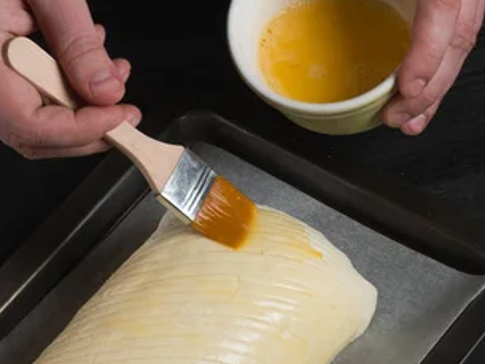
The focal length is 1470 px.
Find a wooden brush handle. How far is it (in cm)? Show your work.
Pixel: (65, 96)
Edges: (7, 45), (170, 172)
Size in the image = √((170 - 7)² + (172 - 45)²) = 207 px
Real size ≈ 10.5 cm
Distance from the camera = focal length · real size / size in the image = 1470 · 10.5 / 207 = 74.6 cm
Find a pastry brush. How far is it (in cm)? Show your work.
Pixel: (151, 156)
Edges: (8, 45), (247, 232)
Size in the image = √((247 - 8)² + (232 - 45)²) = 303 px
Real size ≈ 15.8 cm
Distance from the camera = focal length · real size / size in the image = 1470 · 15.8 / 303 = 76.7 cm
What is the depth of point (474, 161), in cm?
87.3
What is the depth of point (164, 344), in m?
0.76
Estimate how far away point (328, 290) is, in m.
0.79
